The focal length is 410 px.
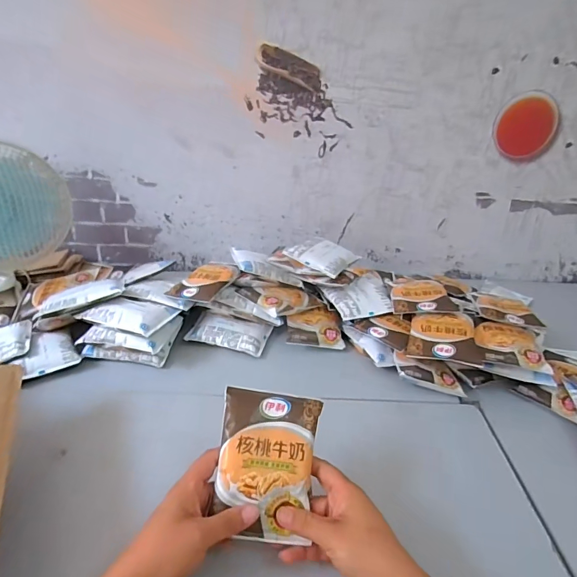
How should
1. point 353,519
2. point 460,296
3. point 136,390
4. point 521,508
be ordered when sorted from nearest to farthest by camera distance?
point 353,519 < point 521,508 < point 136,390 < point 460,296

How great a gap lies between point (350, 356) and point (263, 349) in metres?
0.139

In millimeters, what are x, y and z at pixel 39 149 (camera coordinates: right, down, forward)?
(-486, -271, 804)

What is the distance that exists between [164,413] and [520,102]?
0.828 metres

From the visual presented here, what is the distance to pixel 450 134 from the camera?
0.801 metres

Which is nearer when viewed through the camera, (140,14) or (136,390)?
(136,390)

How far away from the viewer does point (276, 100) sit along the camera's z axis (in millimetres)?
769

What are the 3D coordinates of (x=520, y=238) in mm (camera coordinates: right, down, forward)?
(518, -111, 920)

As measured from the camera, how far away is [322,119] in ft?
2.580

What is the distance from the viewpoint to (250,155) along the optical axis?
0.818 meters

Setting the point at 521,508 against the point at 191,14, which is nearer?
the point at 521,508

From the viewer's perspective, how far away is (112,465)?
0.507 m

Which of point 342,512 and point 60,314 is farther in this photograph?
point 60,314

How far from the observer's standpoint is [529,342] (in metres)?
0.610

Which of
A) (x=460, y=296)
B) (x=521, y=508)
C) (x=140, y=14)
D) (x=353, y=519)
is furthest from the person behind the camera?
(x=460, y=296)

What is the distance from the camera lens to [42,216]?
2.344 feet

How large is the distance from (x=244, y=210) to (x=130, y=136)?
10.14 inches

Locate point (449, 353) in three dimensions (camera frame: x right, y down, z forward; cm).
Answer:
(22.6, 9.2, 57.9)

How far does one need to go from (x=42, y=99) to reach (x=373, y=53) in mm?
612

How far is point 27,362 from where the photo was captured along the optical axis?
592mm

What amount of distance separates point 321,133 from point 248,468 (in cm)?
63.3

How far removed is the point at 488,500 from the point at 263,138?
2.257 ft

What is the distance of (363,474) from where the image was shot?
0.510 m
